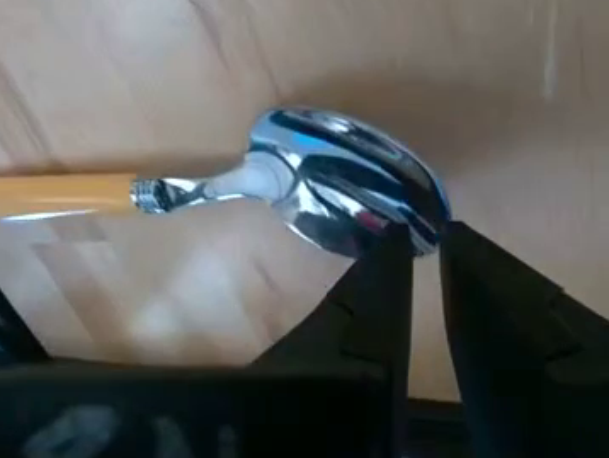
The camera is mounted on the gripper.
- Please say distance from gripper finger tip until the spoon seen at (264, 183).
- 4.7 cm
